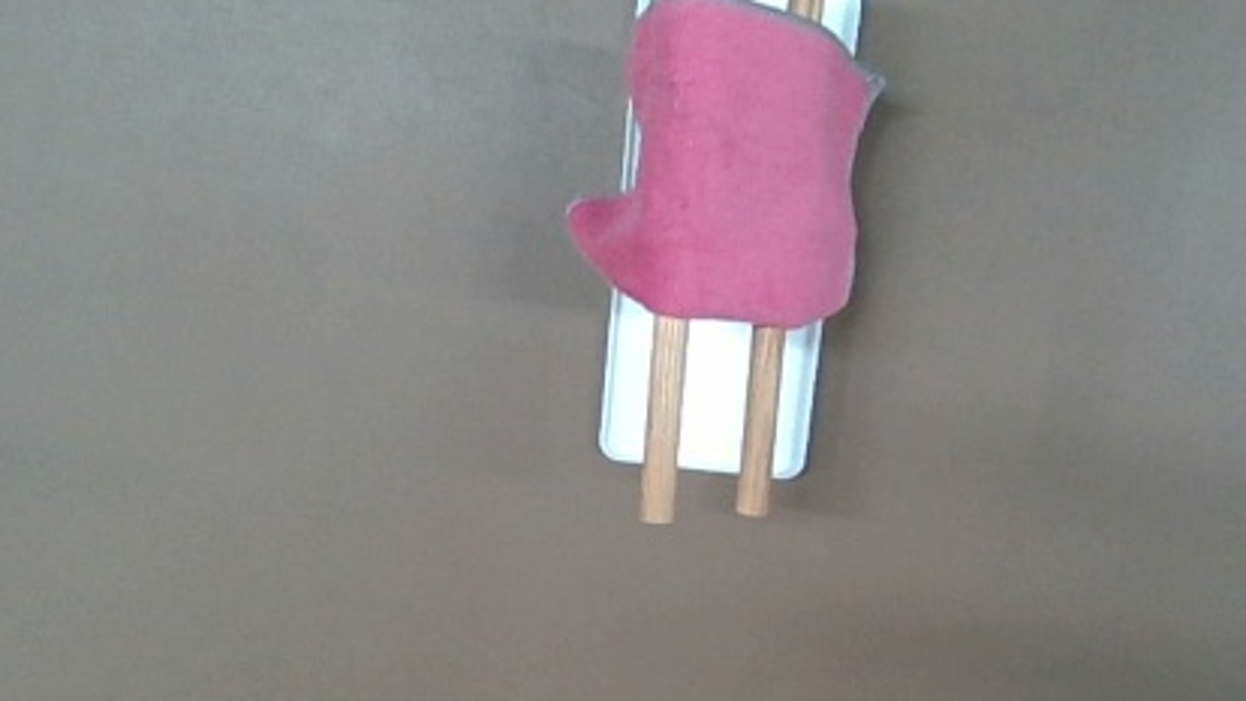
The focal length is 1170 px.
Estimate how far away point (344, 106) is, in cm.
58.2
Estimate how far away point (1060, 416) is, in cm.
59.0
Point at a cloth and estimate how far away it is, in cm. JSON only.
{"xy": [732, 224], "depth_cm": 45.7}
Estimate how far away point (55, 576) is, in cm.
64.5
